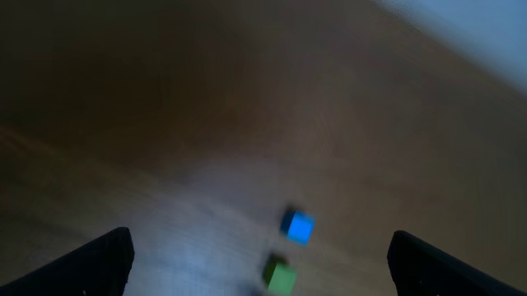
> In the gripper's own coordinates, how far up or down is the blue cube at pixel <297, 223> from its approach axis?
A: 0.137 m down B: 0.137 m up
A
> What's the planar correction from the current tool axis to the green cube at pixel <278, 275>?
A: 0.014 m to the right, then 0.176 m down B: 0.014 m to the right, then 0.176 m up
A
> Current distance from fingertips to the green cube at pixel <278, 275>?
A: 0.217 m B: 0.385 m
A
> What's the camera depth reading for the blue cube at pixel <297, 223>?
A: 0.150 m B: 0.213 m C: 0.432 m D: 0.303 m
D
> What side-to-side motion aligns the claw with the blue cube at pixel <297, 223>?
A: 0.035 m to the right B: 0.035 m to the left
A
